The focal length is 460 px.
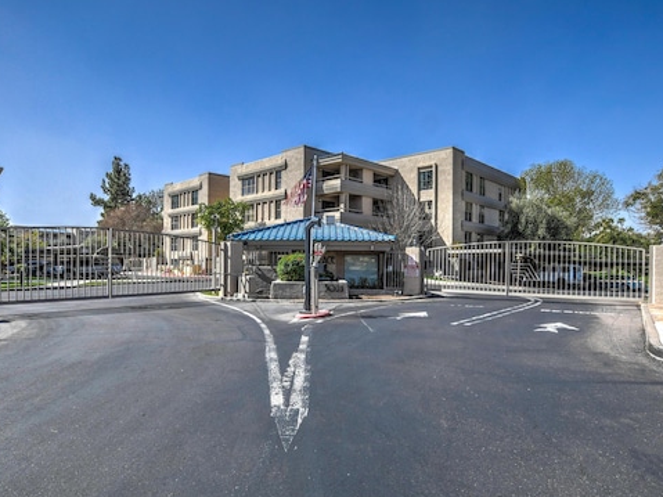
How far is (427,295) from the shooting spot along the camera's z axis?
21.7 m

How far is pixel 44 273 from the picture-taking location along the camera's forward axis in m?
17.2

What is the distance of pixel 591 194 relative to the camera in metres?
53.2

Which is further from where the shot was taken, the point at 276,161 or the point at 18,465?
the point at 276,161

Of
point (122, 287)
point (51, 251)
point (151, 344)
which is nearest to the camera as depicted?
point (151, 344)

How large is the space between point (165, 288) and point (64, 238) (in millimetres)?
6275

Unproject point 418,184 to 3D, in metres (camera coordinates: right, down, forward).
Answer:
(8.80, -6.42, 46.90)

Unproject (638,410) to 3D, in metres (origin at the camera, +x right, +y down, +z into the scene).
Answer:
(3.29, 1.73, 4.86)

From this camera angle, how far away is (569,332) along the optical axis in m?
10.5

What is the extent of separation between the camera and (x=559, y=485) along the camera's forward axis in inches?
127

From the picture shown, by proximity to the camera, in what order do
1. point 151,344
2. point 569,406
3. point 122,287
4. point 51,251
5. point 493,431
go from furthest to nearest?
point 122,287 → point 51,251 → point 151,344 → point 569,406 → point 493,431

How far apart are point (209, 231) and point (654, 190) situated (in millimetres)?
41191

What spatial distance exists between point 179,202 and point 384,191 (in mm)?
31392

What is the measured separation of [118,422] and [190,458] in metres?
1.22

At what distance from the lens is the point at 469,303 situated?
17916 mm

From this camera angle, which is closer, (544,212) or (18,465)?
(18,465)

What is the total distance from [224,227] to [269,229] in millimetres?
19807

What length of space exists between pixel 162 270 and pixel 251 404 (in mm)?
23595

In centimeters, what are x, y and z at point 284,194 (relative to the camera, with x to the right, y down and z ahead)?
(-476, -542, 4688)

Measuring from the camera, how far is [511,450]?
150 inches

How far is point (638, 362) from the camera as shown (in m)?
7.36

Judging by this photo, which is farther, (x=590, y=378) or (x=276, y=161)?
(x=276, y=161)

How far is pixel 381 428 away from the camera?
14.0 ft
